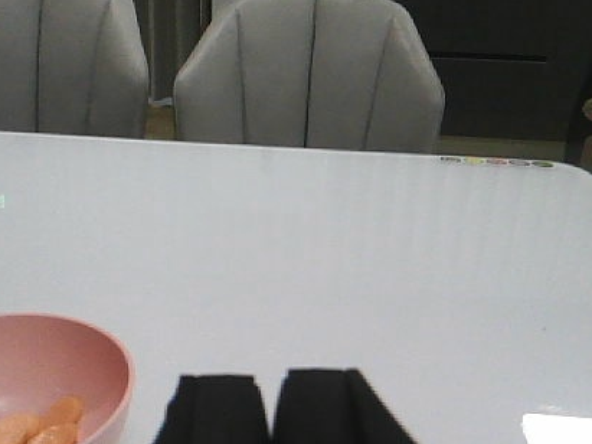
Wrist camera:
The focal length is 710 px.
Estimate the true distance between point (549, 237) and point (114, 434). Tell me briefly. Estimated: 0.501m.
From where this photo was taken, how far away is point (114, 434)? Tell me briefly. Around 0.320m.
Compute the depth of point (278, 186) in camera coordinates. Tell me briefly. About 0.782m.
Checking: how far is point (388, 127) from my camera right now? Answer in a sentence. I'd say 1.266m.
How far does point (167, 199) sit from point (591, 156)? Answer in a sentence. I'd say 1.179m.
